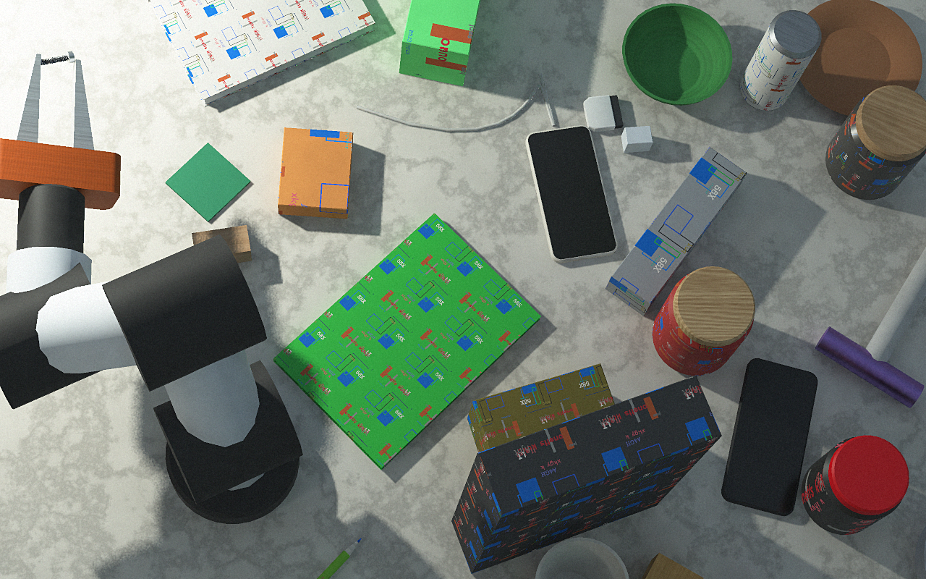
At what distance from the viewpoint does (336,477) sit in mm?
1667

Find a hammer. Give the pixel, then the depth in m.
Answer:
[883,342], 1.728 m

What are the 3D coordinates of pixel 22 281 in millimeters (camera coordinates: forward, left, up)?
(1499, 383, 7)

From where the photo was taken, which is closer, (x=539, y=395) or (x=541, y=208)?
(x=539, y=395)

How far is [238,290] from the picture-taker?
1380 millimetres

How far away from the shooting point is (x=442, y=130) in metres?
1.79

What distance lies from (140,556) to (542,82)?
0.64m

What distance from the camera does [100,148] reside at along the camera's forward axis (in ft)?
5.76

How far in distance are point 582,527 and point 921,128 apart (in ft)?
1.70

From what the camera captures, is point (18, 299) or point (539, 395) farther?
point (539, 395)

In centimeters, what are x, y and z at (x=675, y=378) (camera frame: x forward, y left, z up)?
(172.6, -21.2, -8.9)

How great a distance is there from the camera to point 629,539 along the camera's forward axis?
1.67 metres

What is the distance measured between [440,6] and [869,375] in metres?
0.57

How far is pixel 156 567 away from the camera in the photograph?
162.7 centimetres

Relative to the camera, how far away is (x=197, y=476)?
150.7 centimetres

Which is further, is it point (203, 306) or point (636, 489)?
point (636, 489)

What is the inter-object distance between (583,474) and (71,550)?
0.53m

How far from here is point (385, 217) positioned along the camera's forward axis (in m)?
1.76
